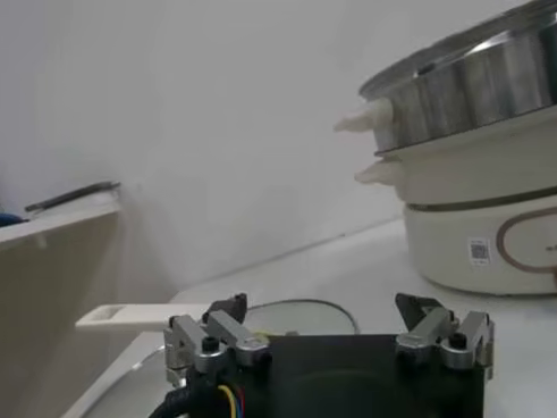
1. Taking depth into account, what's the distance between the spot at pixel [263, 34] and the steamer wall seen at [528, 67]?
It comes to 0.541 m.
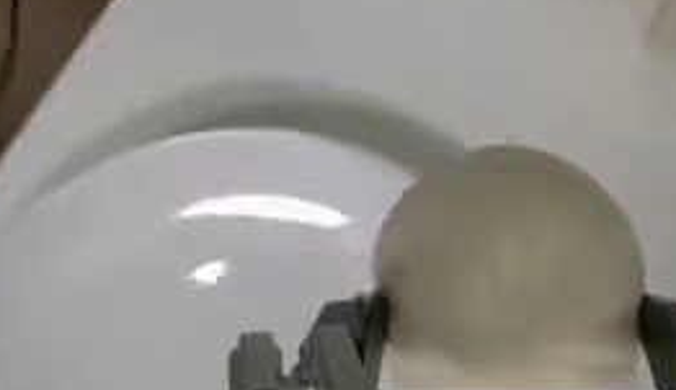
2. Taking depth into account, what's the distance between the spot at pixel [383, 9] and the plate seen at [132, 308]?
It comes to 0.197 m.
